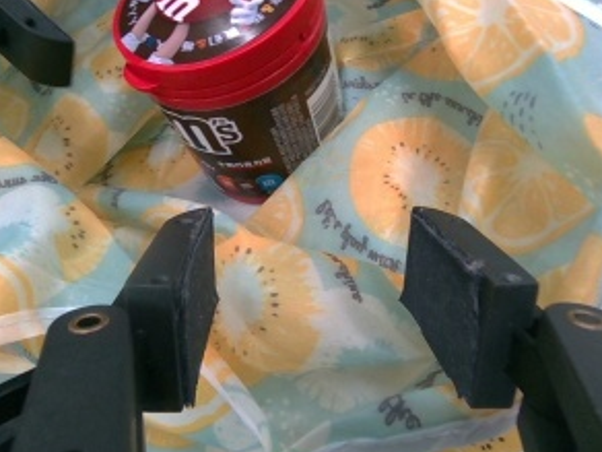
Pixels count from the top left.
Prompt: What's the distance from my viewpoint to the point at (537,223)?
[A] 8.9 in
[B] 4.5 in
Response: B

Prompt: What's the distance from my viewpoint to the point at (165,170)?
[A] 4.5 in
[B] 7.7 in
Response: B

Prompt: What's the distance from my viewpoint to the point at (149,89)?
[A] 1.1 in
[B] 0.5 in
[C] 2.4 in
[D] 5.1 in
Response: D

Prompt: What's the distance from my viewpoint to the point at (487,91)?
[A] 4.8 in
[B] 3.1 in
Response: A

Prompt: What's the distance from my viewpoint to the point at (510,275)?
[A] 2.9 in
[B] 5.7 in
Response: A

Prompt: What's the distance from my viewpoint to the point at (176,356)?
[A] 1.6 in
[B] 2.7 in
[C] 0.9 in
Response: B

